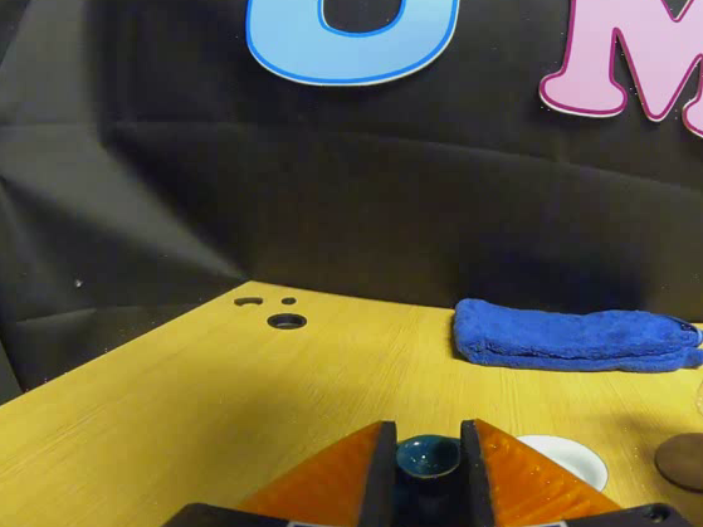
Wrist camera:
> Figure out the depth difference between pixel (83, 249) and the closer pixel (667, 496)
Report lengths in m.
About 0.419 m
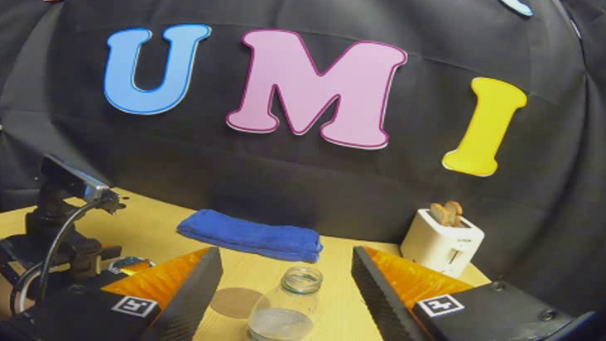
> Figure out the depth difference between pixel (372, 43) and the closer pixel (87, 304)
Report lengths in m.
About 0.566 m
